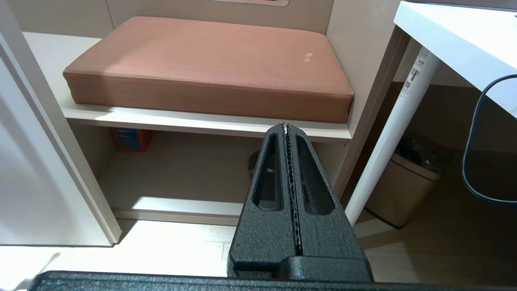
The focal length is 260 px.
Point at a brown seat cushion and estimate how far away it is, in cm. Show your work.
Pixel: (167, 64)
Edges: (78, 57), (345, 77)
Size in the image = √((345 − 78)² + (77 − 57)²) = 268 px
True size ≈ 65.9 cm
Depth = focal length × true size / size in the image = 260 × 65.9 / 268 = 63.9 cm
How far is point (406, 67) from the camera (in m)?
0.50
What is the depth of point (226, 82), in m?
0.60
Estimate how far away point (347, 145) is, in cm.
63.7
